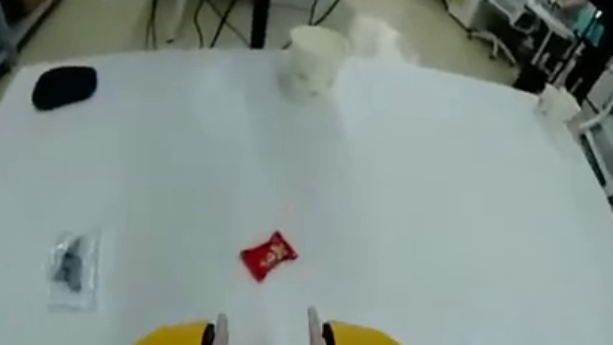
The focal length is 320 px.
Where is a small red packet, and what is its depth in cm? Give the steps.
Pixel: (266, 256)
Endpoints: (248, 268), (286, 242)
Apparent size = sqrt((286 - 248)**2 + (268 - 242)**2) = 46 px
True size ~ 4.0 cm
Depth = focal length * true size / apparent size = 320 * 4.0 / 46 = 27.8 cm
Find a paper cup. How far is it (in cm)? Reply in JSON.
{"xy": [315, 57], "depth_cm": 33.5}
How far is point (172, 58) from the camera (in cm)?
42.3
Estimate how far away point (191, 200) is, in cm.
29.7
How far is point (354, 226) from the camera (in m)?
0.303
